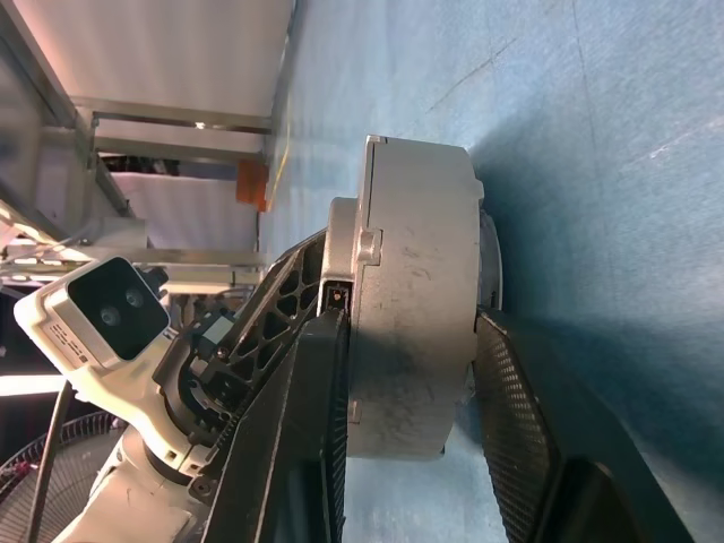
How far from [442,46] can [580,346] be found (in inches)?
5.27

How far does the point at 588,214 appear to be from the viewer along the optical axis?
99 millimetres

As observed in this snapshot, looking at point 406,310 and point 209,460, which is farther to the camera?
point 209,460

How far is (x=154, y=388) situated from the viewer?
0.624ft

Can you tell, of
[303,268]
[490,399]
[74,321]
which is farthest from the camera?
[74,321]

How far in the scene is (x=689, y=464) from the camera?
0.075 metres

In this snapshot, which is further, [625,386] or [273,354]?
[273,354]

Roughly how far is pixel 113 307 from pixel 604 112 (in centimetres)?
19.0

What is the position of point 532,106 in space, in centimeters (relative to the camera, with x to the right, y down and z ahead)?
(4.8, -4.5, 12.2)

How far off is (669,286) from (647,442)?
0.029 m

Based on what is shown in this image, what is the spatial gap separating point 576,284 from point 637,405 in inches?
1.10

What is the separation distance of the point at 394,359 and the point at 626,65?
0.077m

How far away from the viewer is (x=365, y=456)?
105 millimetres

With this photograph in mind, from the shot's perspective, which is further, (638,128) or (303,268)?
(303,268)

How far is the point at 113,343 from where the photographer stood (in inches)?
7.24

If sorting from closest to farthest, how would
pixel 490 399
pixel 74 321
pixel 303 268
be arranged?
pixel 490 399, pixel 303 268, pixel 74 321

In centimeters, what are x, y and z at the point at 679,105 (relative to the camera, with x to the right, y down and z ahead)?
(5.8, -3.0, 8.1)

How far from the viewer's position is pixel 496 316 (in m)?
0.086

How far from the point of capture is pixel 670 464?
78mm

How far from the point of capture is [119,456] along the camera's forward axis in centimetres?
21.0

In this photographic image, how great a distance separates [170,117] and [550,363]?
1.032m

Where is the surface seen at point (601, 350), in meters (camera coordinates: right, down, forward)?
(0.051, 0.017, 0.093)

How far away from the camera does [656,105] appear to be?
8.5 cm
